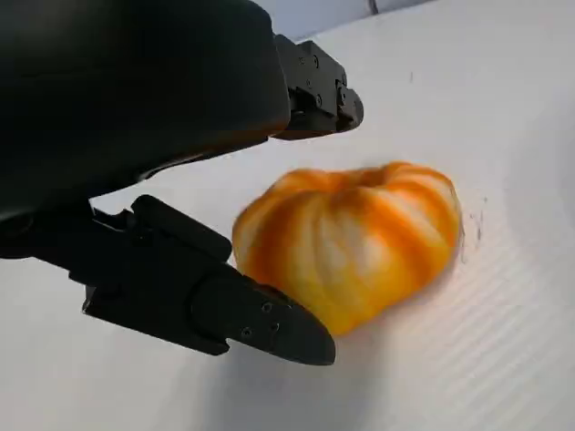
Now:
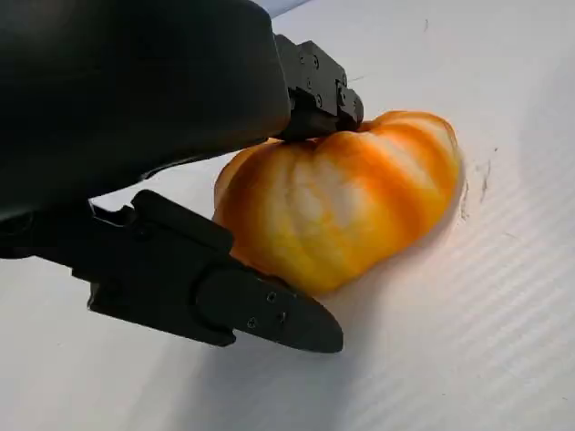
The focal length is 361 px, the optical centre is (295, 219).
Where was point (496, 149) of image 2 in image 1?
[486, 199]
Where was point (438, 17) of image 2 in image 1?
[424, 69]
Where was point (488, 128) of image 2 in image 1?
[478, 179]
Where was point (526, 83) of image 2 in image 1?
[507, 139]
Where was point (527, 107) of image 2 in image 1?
[510, 162]
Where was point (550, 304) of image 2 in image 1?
[545, 344]
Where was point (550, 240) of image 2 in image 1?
[540, 285]
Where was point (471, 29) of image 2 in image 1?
[455, 83]
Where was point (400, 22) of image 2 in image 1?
[388, 69]
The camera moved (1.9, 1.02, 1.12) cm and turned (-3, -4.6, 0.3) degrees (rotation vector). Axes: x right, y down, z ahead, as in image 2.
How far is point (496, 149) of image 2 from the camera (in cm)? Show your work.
Match in image 1: (486, 199)
Lens distortion: small
With the camera's turn undone = (486, 199) rotated by (3, 4.6, -0.3) degrees = (526, 177)
Parallax in x = 526 - 496 = 30 px
Pixels from centre = 526 - 295 = 231 px
Depth = (focal length * move right - pixels from centre * move ahead) / parallax = (361 * 1.9 - 231 * 1.12) / 30 = (685.9 - 258.72) / 30 = 427.18 / 30 = 14.2 cm
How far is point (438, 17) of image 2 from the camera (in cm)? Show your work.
Match in image 1: (424, 69)
Lens distortion: small
With the camera's turn undone = (424, 69) rotated by (3, 4.6, -0.3) degrees = (460, 40)
Parallax in y = 40 - 17 = 23 px
Pixels from centre = 40 - 219 = -179 px
Depth = (focal length * move down - pixels from centre * move ahead) / parallax = (361 * 1.02 - (-179) * 1.12) / 23 = (368.22 - (-200.48)) / 23 = 568.7 / 23 = 24.7 cm
